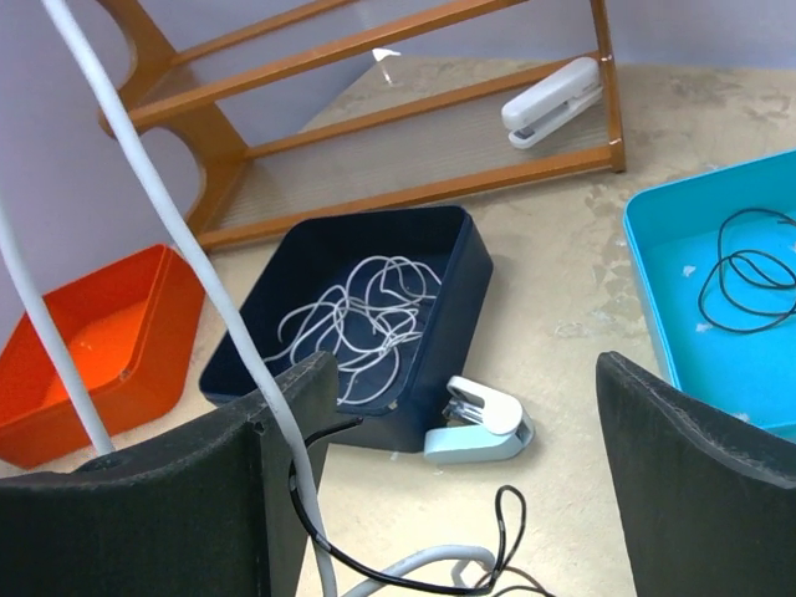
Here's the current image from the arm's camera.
Suppose the lens faces north horizontally: is the white stapler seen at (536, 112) more to the east or west of the image centre?
A. east B. west
Answer:
A.
Looking at this photo's reflection in a mirror, which side of the picture is the white stapler on, right or left?
A. right B. left
Answer:
B.
